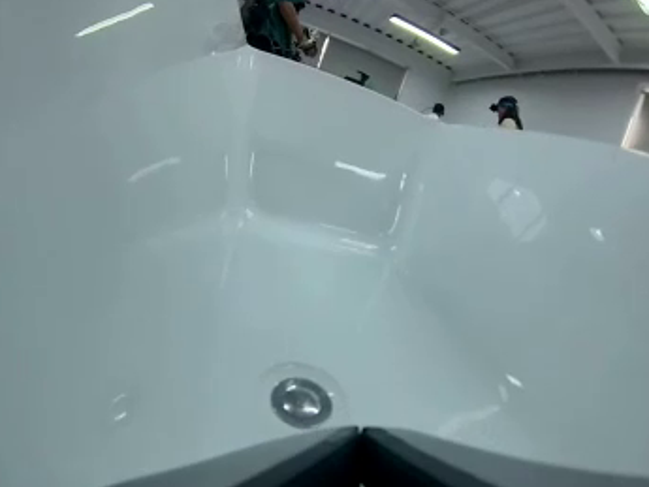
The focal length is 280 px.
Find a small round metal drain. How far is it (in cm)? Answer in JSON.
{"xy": [298, 401], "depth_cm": 28.4}
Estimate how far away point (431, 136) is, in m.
0.795
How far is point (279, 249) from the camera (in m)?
0.602
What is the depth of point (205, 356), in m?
0.290
